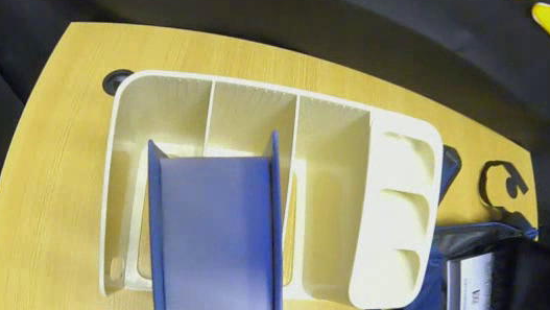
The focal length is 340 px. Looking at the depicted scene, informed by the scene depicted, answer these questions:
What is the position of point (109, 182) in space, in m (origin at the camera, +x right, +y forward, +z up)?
(-0.135, 0.245, -0.020)

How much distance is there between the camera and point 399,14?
1.353 ft

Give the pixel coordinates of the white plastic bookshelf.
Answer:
(291, 181)

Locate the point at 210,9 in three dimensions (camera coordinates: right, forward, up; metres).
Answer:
(-0.088, 0.468, 0.265)

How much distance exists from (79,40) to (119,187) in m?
0.359

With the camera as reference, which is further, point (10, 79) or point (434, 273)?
point (10, 79)

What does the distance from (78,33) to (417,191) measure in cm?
57.0

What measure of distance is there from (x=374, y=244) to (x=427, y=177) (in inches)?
4.04

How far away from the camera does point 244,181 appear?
0.310 feet

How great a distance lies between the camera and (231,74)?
0.508 meters

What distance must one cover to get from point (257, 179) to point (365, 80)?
552mm

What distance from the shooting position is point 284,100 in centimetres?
30.9

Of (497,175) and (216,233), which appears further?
(497,175)

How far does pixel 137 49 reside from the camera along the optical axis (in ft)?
1.573

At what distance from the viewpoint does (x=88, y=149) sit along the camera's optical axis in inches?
15.69

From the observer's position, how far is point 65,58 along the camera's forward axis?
0.439 metres

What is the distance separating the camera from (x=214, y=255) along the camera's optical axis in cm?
8.8

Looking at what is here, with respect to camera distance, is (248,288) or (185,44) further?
(185,44)
